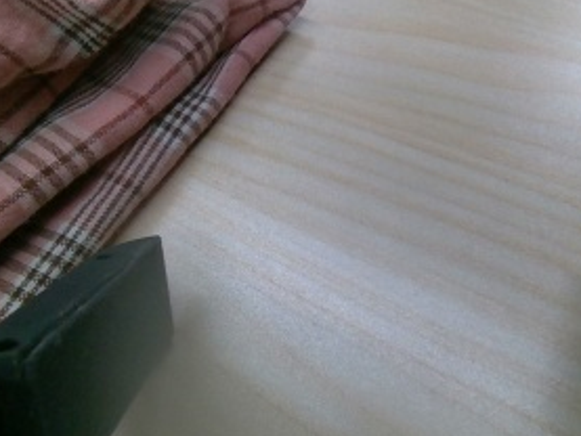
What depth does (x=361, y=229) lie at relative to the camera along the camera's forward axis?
10.5 cm

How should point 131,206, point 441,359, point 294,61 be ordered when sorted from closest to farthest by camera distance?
point 441,359
point 131,206
point 294,61

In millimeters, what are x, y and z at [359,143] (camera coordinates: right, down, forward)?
(18, -19, 116)

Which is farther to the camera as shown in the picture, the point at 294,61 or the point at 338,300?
the point at 294,61

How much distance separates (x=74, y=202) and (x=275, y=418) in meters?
0.07

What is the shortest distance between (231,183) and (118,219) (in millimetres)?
27

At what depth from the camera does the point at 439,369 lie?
88mm

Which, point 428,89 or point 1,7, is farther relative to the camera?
point 428,89

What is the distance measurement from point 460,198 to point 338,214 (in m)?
0.03

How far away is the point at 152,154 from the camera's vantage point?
0.372 ft

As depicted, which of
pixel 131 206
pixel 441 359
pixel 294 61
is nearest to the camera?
pixel 441 359

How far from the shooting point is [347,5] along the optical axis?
0.464 feet

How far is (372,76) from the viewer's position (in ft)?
0.42

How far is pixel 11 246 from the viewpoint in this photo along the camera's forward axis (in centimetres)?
10.4

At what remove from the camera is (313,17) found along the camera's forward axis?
0.459 ft

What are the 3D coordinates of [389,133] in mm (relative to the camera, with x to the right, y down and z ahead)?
(26, -22, 117)

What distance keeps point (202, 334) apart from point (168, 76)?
6.2cm

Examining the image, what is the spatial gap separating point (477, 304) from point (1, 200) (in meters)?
0.10

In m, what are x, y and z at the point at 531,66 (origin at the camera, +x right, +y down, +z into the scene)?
(0.069, -0.044, 0.123)

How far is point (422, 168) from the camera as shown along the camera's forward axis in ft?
0.36

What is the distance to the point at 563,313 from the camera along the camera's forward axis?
0.297ft

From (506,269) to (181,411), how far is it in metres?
0.07
